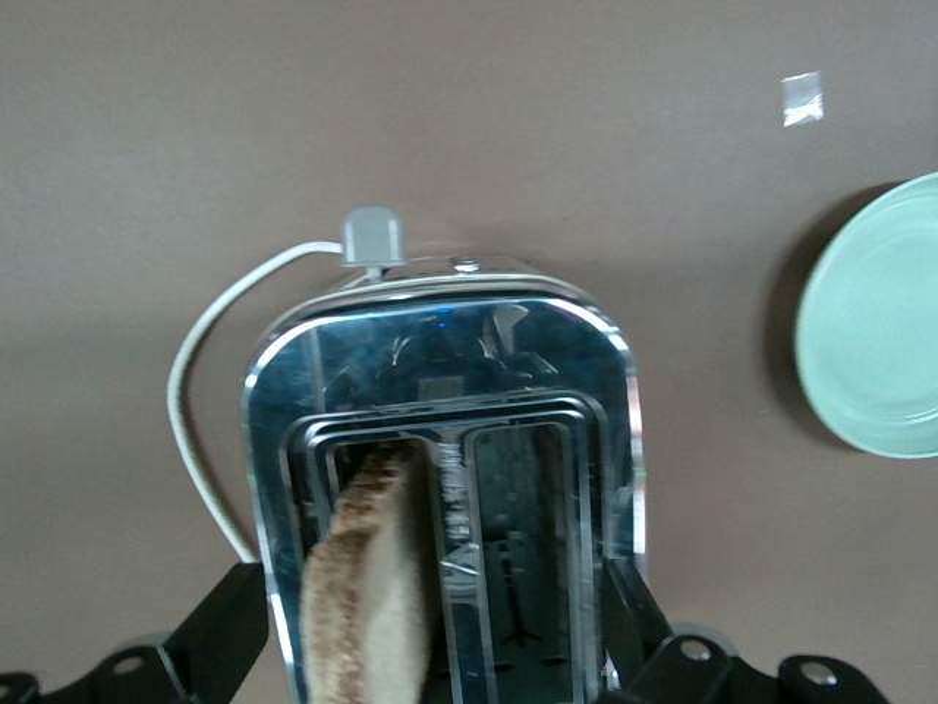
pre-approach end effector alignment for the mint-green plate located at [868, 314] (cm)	right by 28.6; up by 7.2
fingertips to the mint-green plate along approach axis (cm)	23.8
